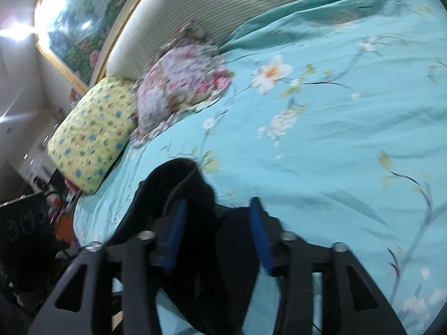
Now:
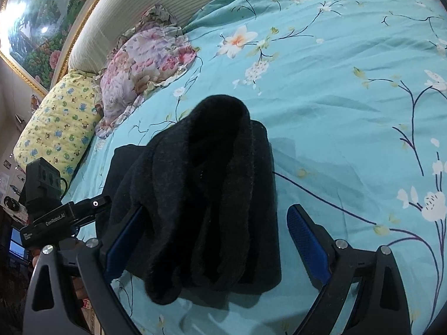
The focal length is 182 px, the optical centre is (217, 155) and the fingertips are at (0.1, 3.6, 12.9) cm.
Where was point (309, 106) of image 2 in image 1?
[319, 198]
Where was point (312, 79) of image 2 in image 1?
[333, 157]
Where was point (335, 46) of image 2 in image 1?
[370, 111]
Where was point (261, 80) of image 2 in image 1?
[284, 138]
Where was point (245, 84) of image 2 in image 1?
[269, 137]
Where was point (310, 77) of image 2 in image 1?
[332, 152]
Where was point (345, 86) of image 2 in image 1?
[364, 176]
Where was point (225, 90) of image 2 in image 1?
[249, 138]
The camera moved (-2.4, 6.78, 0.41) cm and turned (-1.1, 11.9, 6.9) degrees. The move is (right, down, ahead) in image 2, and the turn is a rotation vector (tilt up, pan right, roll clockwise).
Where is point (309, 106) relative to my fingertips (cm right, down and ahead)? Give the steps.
Match in image 1: (319, 198)
Lens distortion: too large to triangulate
Depth: about 14.9 cm
Right of the camera: about 8.6 cm
Down from the camera: about -4.5 cm
Offset = (right, down, depth) - fingertips = (8.6, -4.5, 14.9) - (0.1, 3.6, 12.9) = (8.5, -8.1, 2.0) cm
Is that point where the fingertips would close? no
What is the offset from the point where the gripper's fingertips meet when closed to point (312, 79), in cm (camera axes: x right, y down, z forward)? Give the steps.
Match in image 1: (333, 157)
Lens distortion: too large to triangulate
Depth: about 16.2 cm
Right of the camera: about 10.1 cm
Down from the camera: about -8.0 cm
Offset = (right, down, depth) - fingertips = (10.1, -8.0, 16.2) - (0.1, 3.6, 12.9) = (10.0, -11.6, 3.3) cm
Is that point where the fingertips would close? no
